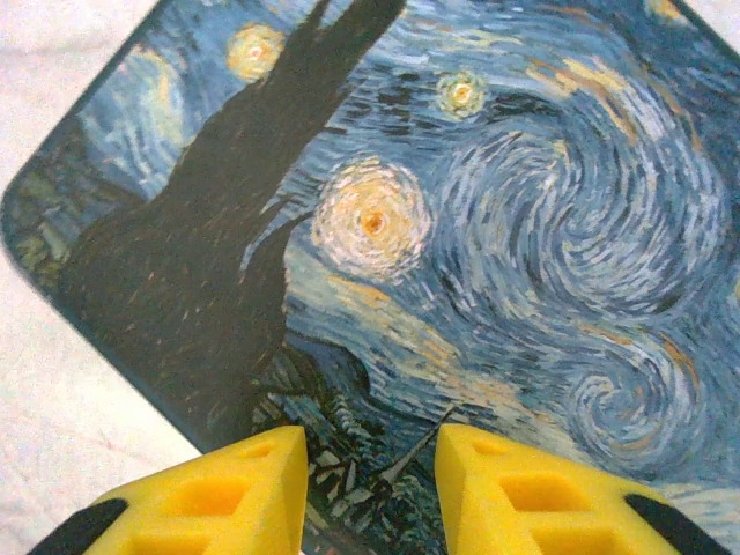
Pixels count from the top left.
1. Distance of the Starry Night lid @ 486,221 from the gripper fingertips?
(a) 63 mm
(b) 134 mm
(a)
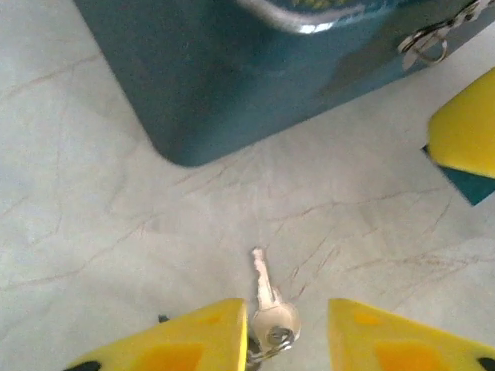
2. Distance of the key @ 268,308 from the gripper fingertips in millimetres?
28 mm.
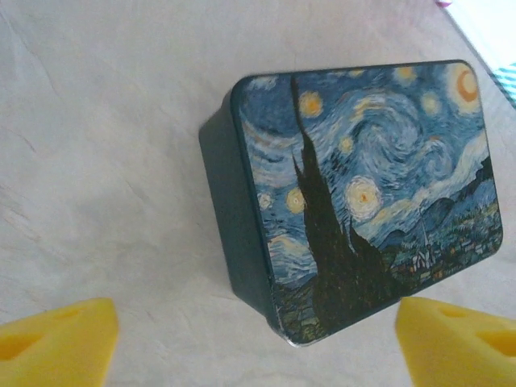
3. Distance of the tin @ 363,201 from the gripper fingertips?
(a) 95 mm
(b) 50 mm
(a)
